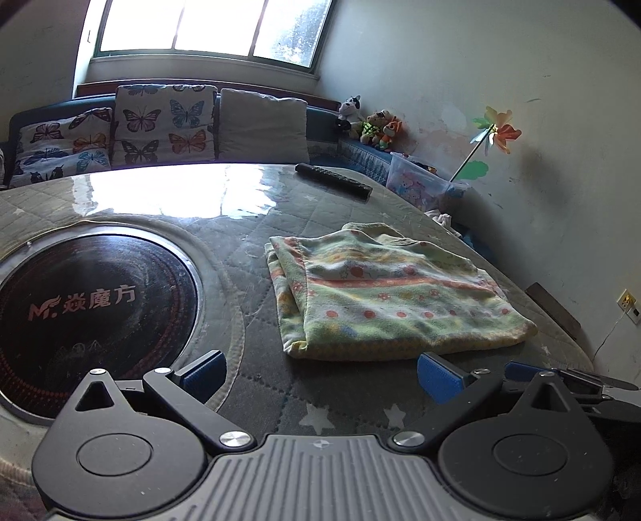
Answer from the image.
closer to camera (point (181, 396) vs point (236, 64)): point (181, 396)
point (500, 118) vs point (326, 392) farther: point (500, 118)
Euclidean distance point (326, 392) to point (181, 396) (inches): 6
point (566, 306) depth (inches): 46
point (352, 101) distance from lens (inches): 79
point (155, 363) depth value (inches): 7
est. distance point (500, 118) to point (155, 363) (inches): 66
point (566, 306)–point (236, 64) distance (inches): 116
